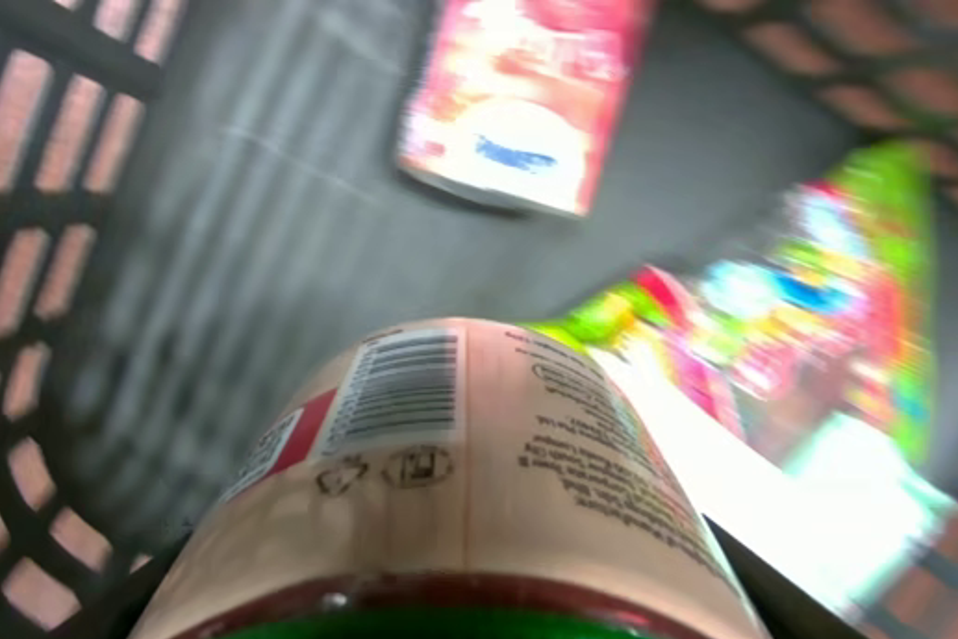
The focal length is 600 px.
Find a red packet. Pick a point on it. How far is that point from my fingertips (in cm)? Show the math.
Where the fingertips would meet: at (452, 546), depth ~ 9.5 cm
Red packet: at (512, 113), depth ~ 16.7 cm
Ahead = object depth - fingertip depth = 16.7 - 9.5 = 7.2 cm
Right of the fingertips ~ 1.6 cm
Down from the fingertips ~ -9.5 cm
Straight-line distance = sqrt(ahead**2 + right**2 + down**2) = sqrt(7.2**2 + 1.6**2 + (-9.5)**2) = 12.0 cm
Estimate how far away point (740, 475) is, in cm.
21.3
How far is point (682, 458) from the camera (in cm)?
20.2
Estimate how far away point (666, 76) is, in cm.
20.1
